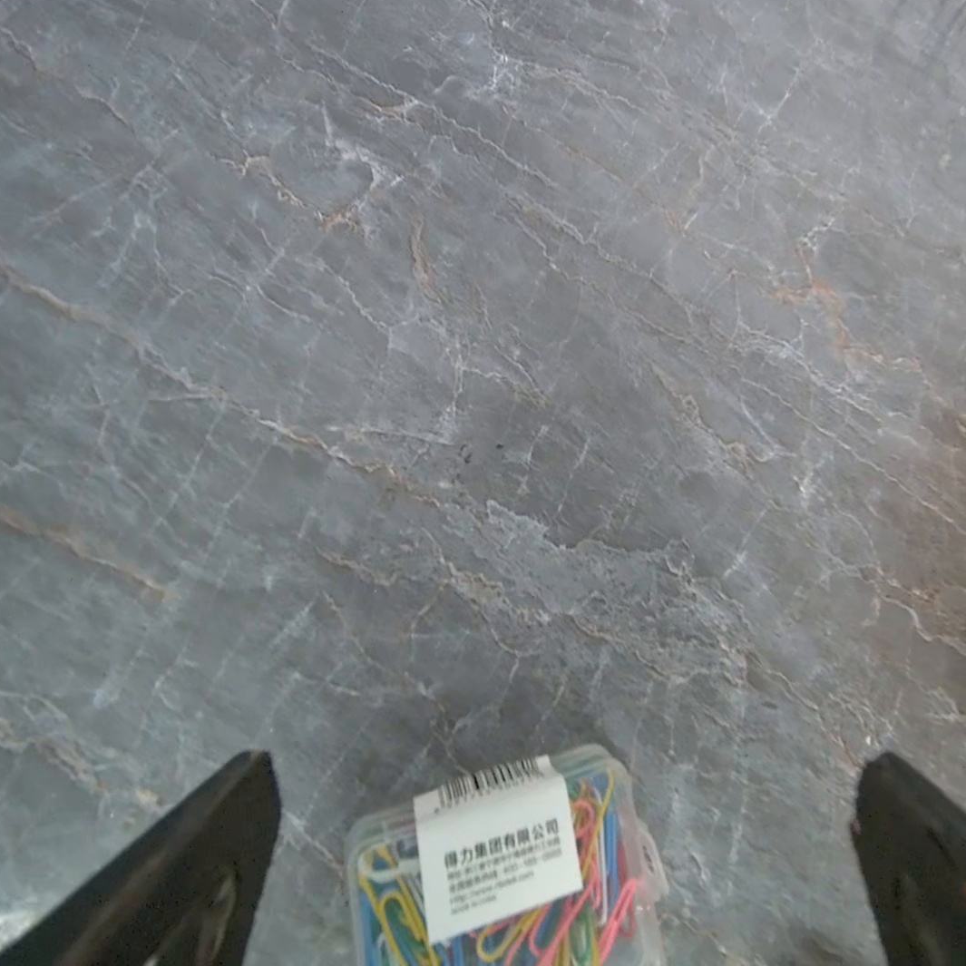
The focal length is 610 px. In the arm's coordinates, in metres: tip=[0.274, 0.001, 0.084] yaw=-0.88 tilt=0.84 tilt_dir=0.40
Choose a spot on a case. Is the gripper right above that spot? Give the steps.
Case: pixel (503, 857)
Where the gripper would land: (478, 716)
Offset right in the image ≈ 0.003 m
Offset up in the image ≈ -0.027 m
Image right, in the arm's axes = (cos(yaw), sin(yaw)) = (cos(-0.88), sin(-0.88)) = (0.637, -0.771)
Image up, in the arm's axes = (-sin(yaw), cos(yaw)) = (0.771, 0.637)
Move = offset right × image right + offset up × image up = 0.003 × (0.637, -0.771) + (-0.027) × (0.771, 0.637) = (-0.019, -0.020) m
Goal = tip + move = (0.274, 0.001) + (-0.019, -0.020) = (0.255, -0.019) m
Distance to move = √((-0.019)² + (-0.020)²) = 0.028 m
Lined up (within 0.02 m)? 0.028 ≥ 0.02, so no
